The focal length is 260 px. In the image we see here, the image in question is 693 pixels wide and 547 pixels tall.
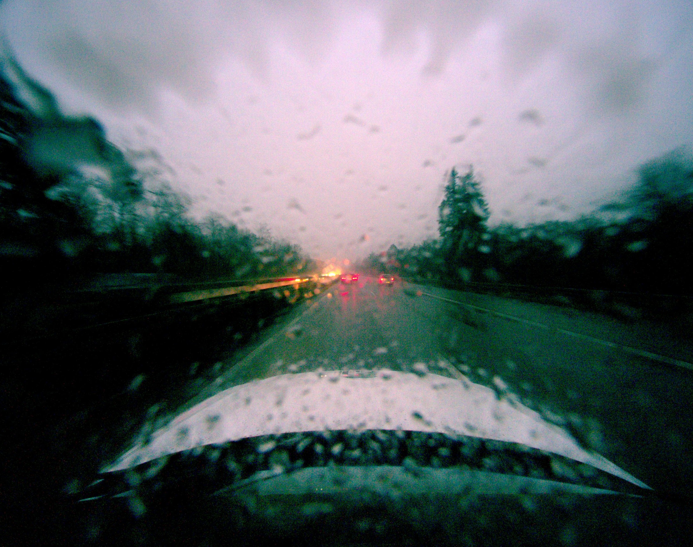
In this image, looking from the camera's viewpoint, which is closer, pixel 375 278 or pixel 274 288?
pixel 274 288

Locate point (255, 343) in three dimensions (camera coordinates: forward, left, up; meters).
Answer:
(5.81, 2.15, -1.58)

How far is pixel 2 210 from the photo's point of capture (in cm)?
2423

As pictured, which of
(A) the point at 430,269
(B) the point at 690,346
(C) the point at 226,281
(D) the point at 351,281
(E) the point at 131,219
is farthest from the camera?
(E) the point at 131,219

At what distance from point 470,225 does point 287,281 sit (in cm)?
5930

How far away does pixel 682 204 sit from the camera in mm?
17918

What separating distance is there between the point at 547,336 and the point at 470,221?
64085mm

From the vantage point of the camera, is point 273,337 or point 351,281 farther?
point 351,281

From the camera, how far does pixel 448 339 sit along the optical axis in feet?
19.4

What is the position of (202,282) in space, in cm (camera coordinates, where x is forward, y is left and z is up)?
(724, 415, -30)

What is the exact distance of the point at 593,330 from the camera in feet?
22.0

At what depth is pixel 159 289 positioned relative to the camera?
17.7 feet

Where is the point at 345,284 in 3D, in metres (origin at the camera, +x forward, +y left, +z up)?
(27.54, 0.58, -1.36)

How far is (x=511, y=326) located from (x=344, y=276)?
2116 cm

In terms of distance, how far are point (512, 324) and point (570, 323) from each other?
5.08ft

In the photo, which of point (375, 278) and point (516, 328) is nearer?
point (516, 328)

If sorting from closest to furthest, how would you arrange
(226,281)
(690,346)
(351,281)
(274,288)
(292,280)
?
(690,346)
(226,281)
(274,288)
(292,280)
(351,281)

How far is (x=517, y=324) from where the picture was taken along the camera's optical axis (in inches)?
298

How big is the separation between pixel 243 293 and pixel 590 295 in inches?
544

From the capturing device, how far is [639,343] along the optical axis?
5.43 meters

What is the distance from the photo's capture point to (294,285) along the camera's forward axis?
18.2 meters

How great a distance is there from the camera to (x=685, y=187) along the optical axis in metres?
17.9

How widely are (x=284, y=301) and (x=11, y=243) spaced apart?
32558 mm
